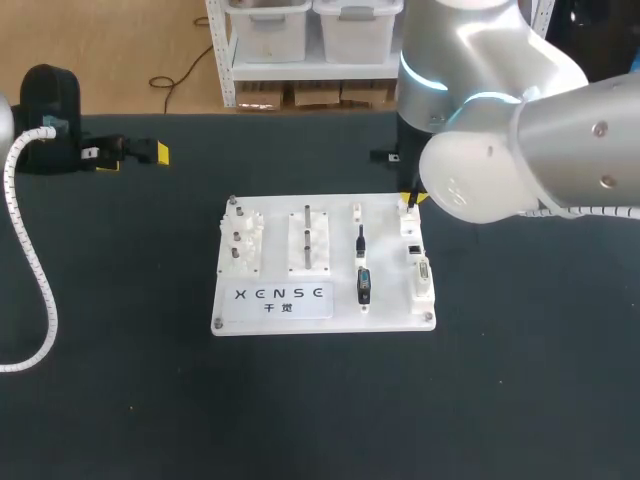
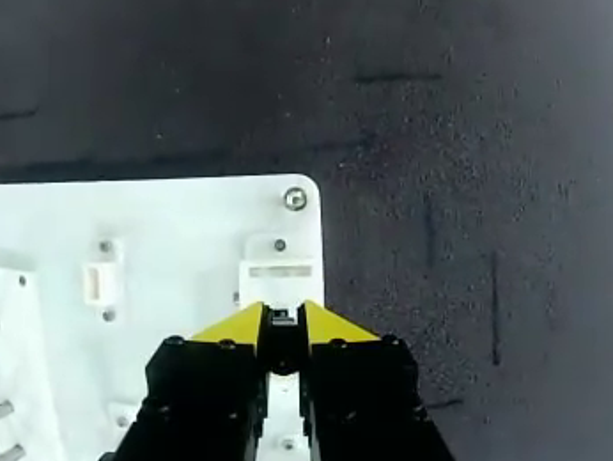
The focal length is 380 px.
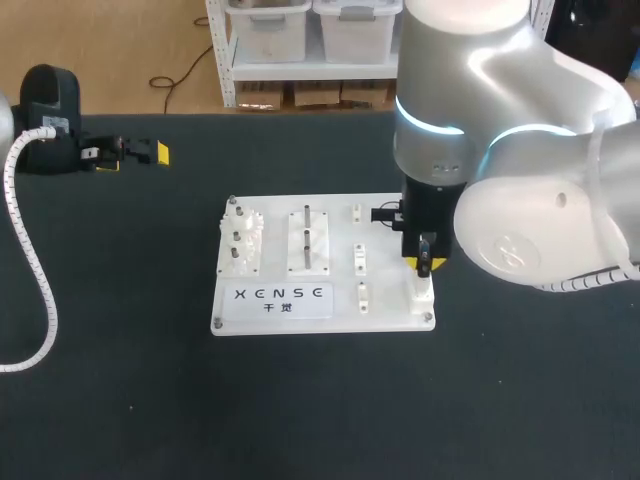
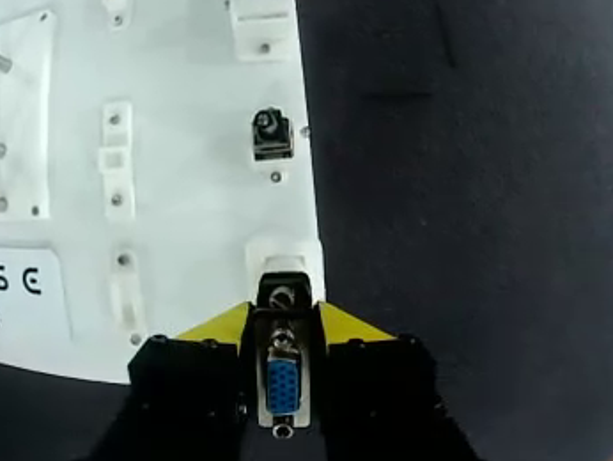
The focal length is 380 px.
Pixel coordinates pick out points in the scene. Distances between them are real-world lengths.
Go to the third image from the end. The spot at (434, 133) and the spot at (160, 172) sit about 13.0 centimeters from each other.
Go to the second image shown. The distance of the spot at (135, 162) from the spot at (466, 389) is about 19.4 centimeters.
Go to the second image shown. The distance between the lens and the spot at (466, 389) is 16.3 centimeters.
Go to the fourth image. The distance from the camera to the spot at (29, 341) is 16.9 centimeters.
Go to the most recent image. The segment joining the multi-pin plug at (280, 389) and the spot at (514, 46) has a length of 22.1 centimeters.
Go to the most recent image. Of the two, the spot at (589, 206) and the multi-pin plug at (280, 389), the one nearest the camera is the multi-pin plug at (280, 389).
